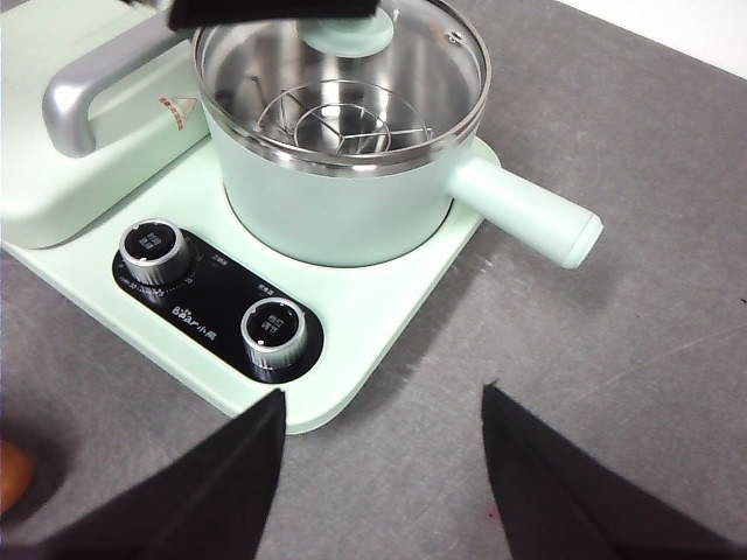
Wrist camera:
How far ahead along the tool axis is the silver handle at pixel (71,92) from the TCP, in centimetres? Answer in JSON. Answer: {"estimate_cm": 19.3}
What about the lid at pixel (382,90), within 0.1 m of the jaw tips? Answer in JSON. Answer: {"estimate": false}
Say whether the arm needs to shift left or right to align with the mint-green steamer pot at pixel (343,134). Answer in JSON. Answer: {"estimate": "left"}
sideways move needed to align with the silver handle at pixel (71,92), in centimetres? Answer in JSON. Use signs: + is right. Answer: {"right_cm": -16.5}
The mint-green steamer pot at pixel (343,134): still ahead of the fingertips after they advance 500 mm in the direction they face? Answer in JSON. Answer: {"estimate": false}
